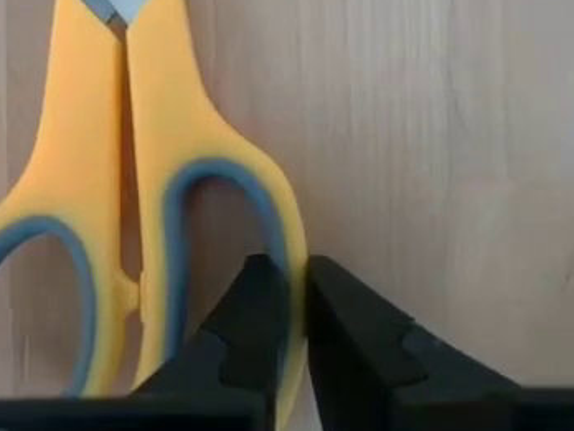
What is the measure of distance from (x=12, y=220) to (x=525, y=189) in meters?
0.100

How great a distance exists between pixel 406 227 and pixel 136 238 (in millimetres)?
54

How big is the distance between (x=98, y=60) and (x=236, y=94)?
0.094 feet

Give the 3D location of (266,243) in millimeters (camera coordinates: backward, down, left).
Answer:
(-104, 5, 4)

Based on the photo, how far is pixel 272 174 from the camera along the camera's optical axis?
0.338ft

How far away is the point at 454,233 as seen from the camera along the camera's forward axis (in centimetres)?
11.2

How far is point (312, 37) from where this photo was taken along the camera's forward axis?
11.1 centimetres

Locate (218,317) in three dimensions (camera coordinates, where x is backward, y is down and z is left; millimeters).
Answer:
(-79, 15, 10)

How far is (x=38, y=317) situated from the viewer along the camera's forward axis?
11.1cm

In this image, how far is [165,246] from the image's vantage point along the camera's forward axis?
9.9 cm

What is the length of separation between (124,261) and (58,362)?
0.093 ft

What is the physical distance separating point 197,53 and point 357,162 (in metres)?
0.041

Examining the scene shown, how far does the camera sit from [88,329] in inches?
3.88

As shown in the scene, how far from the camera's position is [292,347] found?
99 mm

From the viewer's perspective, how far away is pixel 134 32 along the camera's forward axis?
0.327ft

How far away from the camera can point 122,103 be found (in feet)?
0.336

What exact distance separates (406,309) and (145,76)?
0.229ft

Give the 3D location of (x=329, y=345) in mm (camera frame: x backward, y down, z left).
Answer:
(-89, 21, -7)
